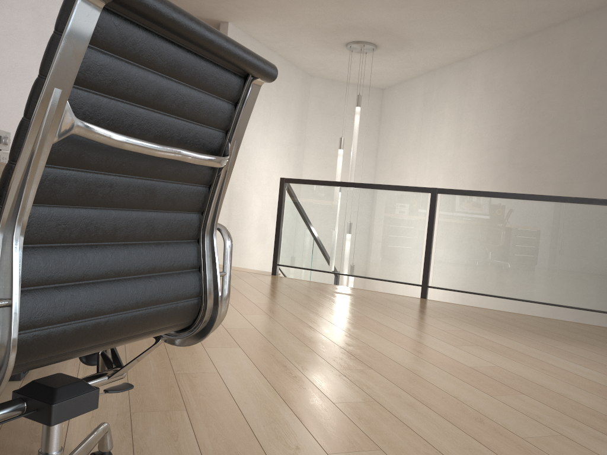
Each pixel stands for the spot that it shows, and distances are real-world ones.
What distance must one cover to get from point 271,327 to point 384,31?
3916mm

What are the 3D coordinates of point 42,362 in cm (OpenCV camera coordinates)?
(-39, 20, 78)

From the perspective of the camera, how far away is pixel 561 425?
1.95 m

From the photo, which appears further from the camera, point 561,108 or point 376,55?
point 376,55

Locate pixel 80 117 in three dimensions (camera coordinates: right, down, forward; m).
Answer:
(-0.31, -0.15, 0.74)

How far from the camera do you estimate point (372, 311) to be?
389 centimetres

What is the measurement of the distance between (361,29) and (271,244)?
3.06 metres

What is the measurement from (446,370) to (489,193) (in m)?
2.39

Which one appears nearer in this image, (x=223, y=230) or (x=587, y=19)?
(x=223, y=230)

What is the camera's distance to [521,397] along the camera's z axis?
2.22 m

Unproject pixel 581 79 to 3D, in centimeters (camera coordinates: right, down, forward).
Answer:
(251, -134, 476)

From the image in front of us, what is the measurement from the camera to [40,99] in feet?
2.16

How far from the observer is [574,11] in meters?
4.73

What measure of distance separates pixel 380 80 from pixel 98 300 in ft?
24.4

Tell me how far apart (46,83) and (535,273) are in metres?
4.37

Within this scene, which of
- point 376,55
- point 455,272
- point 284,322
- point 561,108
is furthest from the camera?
point 376,55

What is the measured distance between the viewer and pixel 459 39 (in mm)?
5747

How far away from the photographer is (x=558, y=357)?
9.79 feet

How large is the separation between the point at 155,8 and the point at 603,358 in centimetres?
324

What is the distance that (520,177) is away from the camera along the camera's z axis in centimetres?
537

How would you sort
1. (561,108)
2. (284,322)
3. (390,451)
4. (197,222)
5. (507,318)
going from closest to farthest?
1. (197,222)
2. (390,451)
3. (284,322)
4. (507,318)
5. (561,108)

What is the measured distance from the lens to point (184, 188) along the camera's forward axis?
1000mm

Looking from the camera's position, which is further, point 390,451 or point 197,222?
point 390,451
